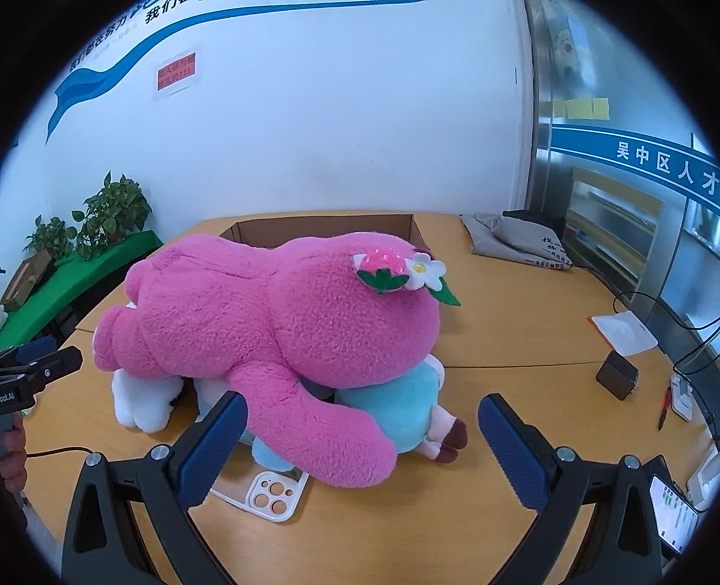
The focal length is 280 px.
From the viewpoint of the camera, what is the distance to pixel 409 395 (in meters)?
0.215

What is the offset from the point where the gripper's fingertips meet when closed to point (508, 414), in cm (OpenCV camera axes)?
(5.2, 0.1, -4.4)

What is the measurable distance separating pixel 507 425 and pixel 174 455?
10.9cm

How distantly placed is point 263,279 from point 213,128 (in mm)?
1085

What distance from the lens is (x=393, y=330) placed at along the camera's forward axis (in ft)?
0.578

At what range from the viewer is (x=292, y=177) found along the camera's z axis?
95.4 cm

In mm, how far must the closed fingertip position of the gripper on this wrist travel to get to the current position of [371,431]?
73

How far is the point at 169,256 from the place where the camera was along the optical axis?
0.636 feet

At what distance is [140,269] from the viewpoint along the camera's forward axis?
9.73 inches

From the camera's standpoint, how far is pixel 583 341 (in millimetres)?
377

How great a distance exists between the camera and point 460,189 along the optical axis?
937mm

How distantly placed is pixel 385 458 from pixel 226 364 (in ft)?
0.437

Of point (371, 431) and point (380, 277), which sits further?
point (371, 431)

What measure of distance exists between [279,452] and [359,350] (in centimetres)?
9.3

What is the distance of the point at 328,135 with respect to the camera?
2.804 ft

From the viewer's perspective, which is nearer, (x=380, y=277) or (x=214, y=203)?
(x=380, y=277)

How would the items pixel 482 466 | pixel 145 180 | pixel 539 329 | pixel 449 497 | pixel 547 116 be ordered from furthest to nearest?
pixel 145 180 > pixel 547 116 > pixel 539 329 > pixel 482 466 > pixel 449 497

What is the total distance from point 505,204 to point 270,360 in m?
1.095

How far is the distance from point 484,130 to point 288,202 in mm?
813

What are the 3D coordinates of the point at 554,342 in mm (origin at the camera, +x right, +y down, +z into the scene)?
(323, 51, 382)

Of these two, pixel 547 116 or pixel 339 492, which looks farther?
pixel 547 116

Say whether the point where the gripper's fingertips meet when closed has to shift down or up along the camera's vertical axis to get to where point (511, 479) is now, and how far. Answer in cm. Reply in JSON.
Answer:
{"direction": "down", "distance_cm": 2.1}

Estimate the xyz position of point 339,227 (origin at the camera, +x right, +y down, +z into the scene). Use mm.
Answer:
(-53, -201, 636)

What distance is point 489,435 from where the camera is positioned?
9.5 centimetres

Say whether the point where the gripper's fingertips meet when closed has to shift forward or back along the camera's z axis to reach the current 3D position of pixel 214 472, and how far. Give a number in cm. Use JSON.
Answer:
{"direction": "back", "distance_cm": 5.7}

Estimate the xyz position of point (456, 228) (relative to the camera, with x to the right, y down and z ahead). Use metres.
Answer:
(0.309, -0.270, 0.838)

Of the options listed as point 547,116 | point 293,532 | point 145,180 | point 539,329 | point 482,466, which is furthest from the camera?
point 145,180
